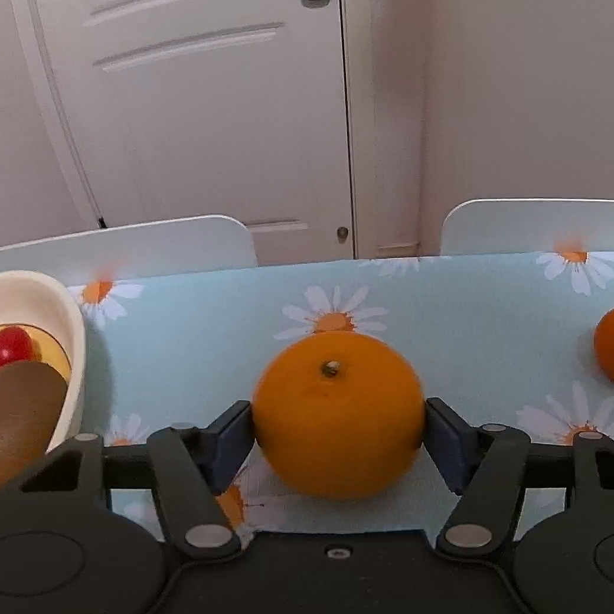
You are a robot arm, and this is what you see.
[INFO] breadth of the tangerine at [339, 402]: 0.054 metres.
[INFO] camera-to-tangerine at [339, 402] distance: 0.125 metres.
